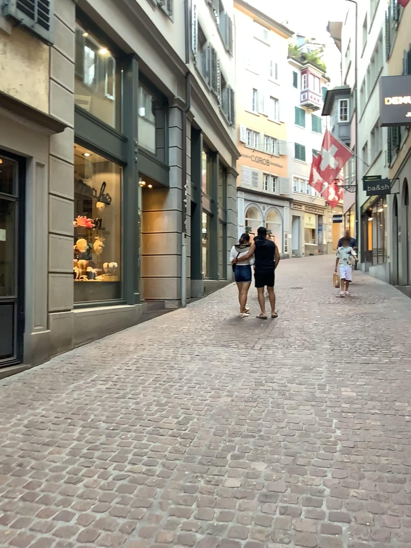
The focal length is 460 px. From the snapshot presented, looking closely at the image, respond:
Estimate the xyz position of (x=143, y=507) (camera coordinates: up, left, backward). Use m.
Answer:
(-1.22, 0.31, -2.32)

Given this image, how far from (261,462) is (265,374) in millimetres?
1843

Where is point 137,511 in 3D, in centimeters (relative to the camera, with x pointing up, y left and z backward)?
(-122, 34, -228)

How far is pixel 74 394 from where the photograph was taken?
13.3 feet

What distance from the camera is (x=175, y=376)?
4543mm

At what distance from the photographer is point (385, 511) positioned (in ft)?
7.32

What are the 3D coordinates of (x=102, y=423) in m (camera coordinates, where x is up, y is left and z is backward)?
(-1.16, 0.76, -3.38)

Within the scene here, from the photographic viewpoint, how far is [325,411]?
3541 mm

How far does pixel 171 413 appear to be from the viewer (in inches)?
141

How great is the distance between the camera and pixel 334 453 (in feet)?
9.25

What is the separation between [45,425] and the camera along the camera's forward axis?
336 centimetres

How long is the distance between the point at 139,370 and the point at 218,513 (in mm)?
2625

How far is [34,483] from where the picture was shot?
2.55 meters

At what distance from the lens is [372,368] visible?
4656mm
